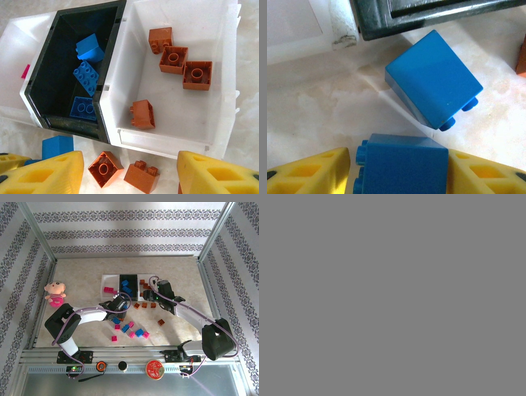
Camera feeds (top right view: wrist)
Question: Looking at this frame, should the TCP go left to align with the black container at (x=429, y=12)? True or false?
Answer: False

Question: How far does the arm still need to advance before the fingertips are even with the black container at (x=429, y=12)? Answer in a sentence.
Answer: The forward distance from the fingertips along the tool axis to the black container at (x=429, y=12) is 1.9 centimeters.

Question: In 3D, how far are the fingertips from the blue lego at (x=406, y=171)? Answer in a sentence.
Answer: The gap between the jaw tips and the blue lego at (x=406, y=171) is about 2.4 centimeters.

